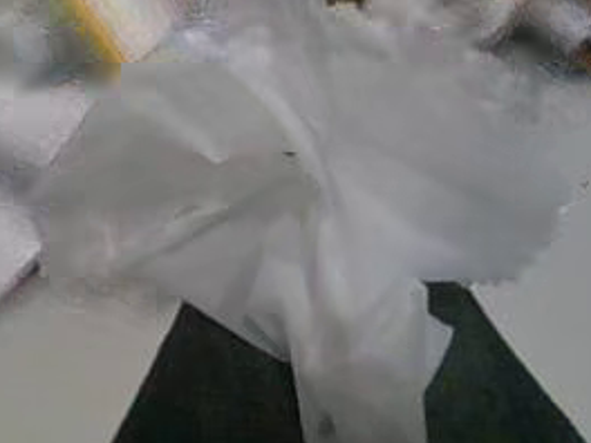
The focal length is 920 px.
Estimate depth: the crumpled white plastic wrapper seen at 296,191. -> 7.5 cm or so.
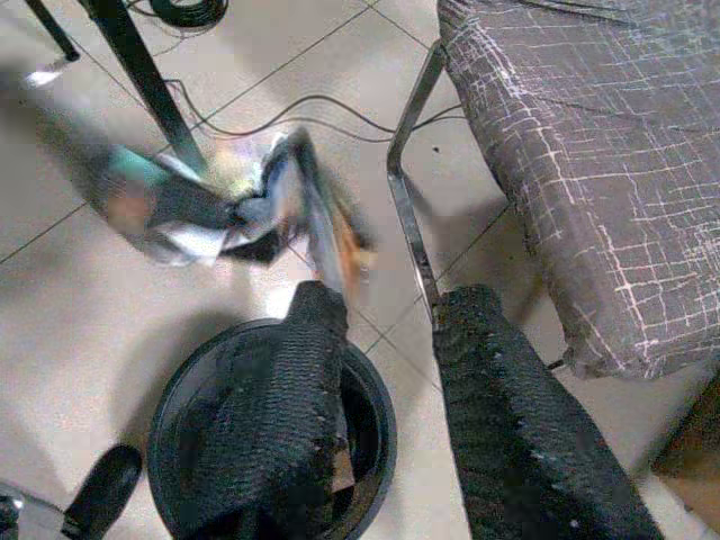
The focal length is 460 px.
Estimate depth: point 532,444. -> 6.2 cm or so.
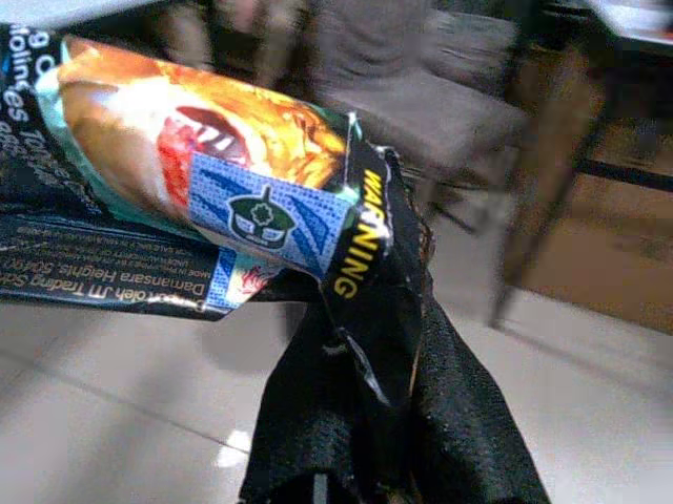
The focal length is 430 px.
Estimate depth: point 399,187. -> 6.9 cm or so.
